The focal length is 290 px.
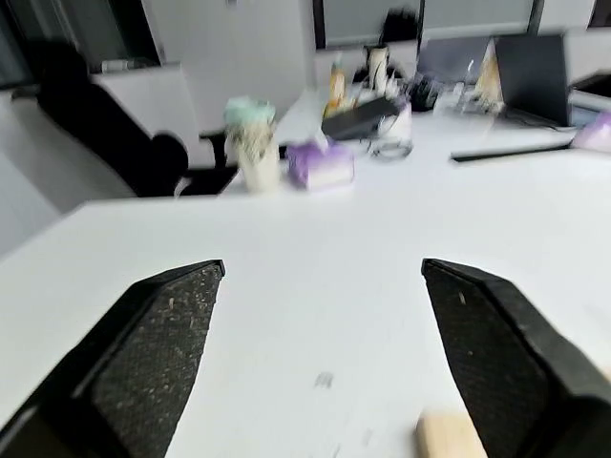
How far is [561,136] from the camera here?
659 millimetres

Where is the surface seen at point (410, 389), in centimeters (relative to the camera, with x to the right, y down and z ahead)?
(7.0, 10.4, 21.4)

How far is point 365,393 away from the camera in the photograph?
21.3cm

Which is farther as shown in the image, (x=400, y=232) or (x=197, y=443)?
(x=400, y=232)

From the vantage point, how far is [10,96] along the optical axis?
91.9 cm

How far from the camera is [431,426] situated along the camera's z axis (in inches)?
7.30

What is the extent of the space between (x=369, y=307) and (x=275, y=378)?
110 mm

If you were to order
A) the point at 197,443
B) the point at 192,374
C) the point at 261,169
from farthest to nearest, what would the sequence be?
the point at 261,169, the point at 197,443, the point at 192,374

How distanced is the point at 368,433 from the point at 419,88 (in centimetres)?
126.7

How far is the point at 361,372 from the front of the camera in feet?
0.747

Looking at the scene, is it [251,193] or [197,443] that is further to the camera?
[251,193]

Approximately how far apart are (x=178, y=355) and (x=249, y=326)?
211mm

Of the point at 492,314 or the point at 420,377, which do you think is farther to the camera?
the point at 420,377

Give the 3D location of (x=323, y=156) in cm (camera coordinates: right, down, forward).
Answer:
(1.3, -16.3, 51.2)

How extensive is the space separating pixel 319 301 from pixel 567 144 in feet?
2.181

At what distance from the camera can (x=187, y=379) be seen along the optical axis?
75mm

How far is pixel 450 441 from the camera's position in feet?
0.569

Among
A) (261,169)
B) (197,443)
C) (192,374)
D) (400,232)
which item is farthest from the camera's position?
(261,169)

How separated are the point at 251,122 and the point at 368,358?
39.3 centimetres

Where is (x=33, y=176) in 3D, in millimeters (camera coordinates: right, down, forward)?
(-979, -250, 1000)

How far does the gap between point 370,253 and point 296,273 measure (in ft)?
0.314

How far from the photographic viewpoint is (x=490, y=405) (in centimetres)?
6.3

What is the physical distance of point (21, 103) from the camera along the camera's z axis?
959 millimetres
